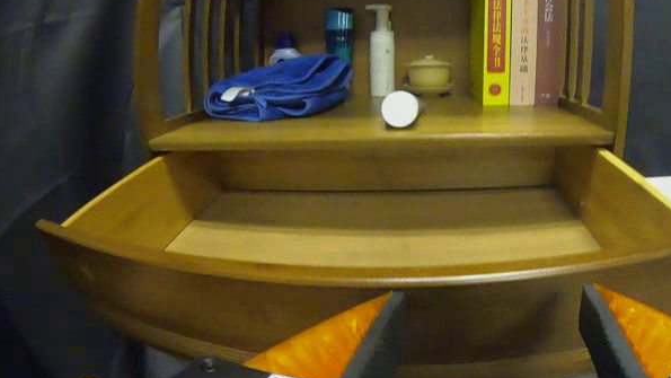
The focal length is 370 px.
> Say the depth of the spot at pixel (512, 225). A rough figure will do. Don't use digits.
thirty-nine centimetres
> the depth at the spot at pixel (501, 253)? A rough figure will do. Don't use digits.
thirty-four centimetres
> Estimate how far the spot at pixel (512, 225) lies from the spot at pixel (506, 353) in the physical scene. A rough figure will do. Don't use digits.
twenty-six centimetres
> Is the spot at pixel (232, 8) further back in the scene than the spot at pixel (446, 121)? (yes/no)
yes
> Could you estimate how far the spot at pixel (506, 353) is from the camera? A rough figure will do. Don't use digits.
sixteen centimetres
> Is the spot at pixel (515, 132) nearer the camera than the spot at pixel (377, 328) is? (yes/no)
no
> The spot at pixel (515, 132) and the spot at pixel (501, 253): distance? A rough figure will do. Don't use digits.
fourteen centimetres
